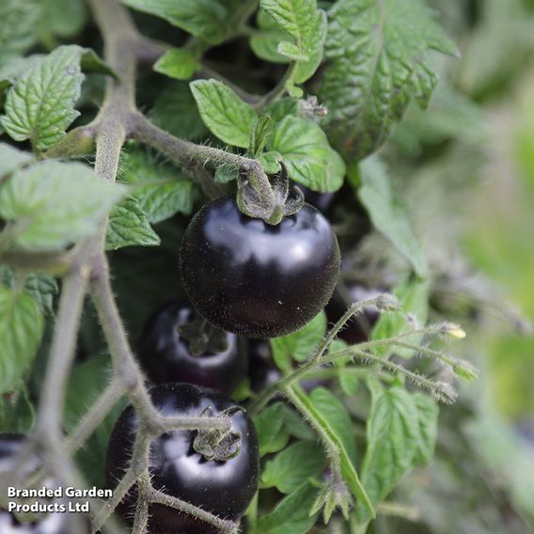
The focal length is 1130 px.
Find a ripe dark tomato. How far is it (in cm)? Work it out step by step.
Location: (258, 269)
Edge pixels: (180, 261), (337, 276)
Span in the image = √((337 − 180)² + (276 − 261)²) = 158 px
Actual span ≈ 4.9 cm
Distance from the camera = focal length × actual span / span in the image = 1130 × 4.9 / 158 = 35.0 cm
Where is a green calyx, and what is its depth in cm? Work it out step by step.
Location: (267, 196)
Edge pixels: (238, 187), (302, 206)
Span in the image = √((302 − 238)² + (206 − 187)²) = 67 px
Actual span ≈ 2.1 cm
Distance from the camera = focal length × actual span / span in the image = 1130 × 2.1 / 67 = 35.4 cm
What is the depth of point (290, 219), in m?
0.36
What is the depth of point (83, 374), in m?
0.45
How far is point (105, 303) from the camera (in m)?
0.33
